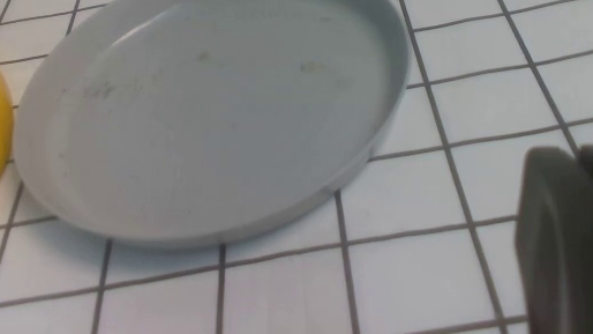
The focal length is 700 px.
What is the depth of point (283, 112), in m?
0.327
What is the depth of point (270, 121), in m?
0.324
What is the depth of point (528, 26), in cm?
34.5
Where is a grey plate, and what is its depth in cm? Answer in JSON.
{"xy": [220, 93], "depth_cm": 34.6}
